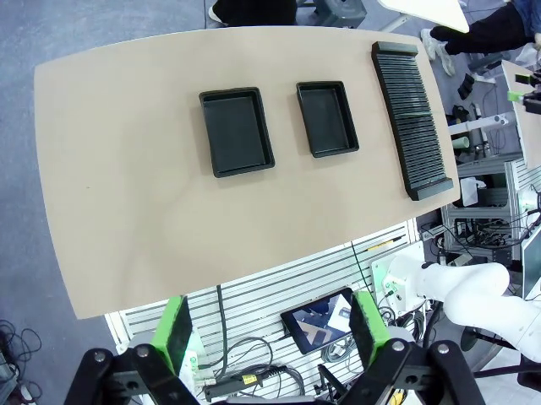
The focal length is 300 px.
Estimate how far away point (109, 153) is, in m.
0.576
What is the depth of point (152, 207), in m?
0.610
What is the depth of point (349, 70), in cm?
77.5
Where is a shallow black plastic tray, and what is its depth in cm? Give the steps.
Position in the image: (239, 141)
Edges: (208, 135), (265, 124)
Apparent size = sqrt((265 - 208)^2 + (135 - 124)^2) = 58 px
Physical size ≈ 13.0 cm
Depth = focal length * physical size / apparent size = 300 * 13.0 / 58 = 67.2 cm
